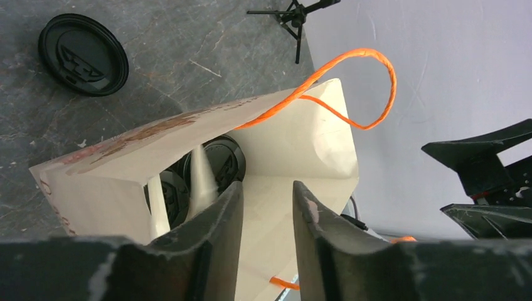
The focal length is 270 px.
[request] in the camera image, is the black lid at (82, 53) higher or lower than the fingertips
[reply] Higher.
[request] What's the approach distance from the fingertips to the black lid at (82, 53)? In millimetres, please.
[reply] 212 mm.
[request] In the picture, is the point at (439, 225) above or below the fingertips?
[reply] Below.
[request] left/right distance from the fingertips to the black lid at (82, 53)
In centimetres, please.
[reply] 21.9 cm to the left.
